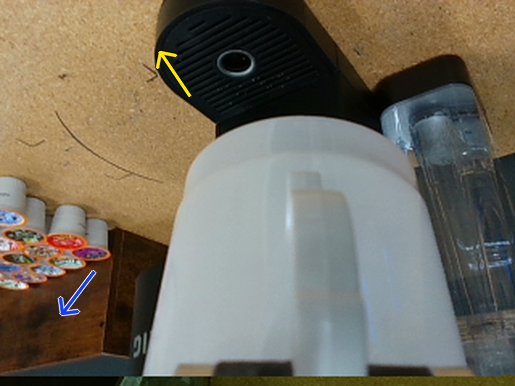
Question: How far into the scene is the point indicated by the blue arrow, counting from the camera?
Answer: around 702 mm

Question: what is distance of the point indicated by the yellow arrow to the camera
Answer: around 350 mm

